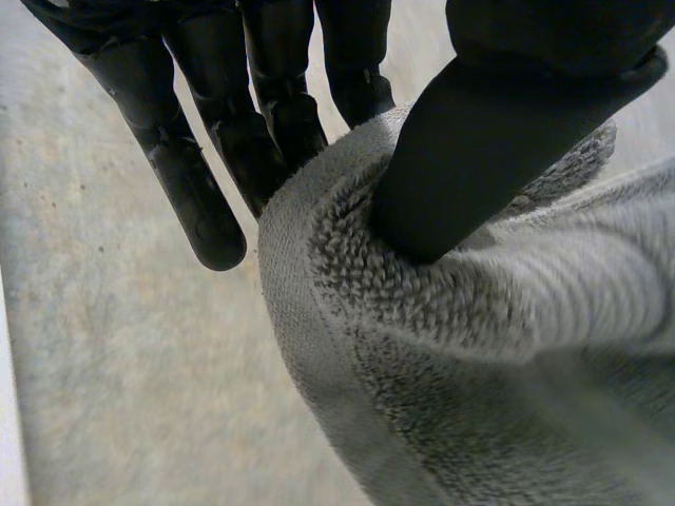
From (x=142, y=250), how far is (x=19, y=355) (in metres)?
0.203

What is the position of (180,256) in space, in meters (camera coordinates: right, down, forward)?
(-0.225, 0.000, 0.589)

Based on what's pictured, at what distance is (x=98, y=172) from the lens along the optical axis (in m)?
0.582

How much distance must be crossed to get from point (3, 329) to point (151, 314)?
0.178 meters

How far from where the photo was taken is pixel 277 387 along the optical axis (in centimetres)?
59.0

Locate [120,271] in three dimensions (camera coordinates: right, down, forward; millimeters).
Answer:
(-303, 21, 572)

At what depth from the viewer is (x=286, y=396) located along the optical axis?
0.590 m

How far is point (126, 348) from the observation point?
561 mm

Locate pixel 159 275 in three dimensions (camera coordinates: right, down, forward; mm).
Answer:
(-252, 27, 581)

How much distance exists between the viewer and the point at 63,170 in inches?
22.58

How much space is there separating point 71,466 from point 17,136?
0.450m

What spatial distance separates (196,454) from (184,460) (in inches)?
0.68

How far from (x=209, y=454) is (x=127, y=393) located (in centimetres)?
13.9

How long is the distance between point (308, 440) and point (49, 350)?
37.0cm

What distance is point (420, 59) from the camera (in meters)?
0.692

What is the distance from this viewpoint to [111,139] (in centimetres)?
59.0

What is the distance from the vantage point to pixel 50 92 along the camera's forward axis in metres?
0.581

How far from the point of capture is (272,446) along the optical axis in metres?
0.577
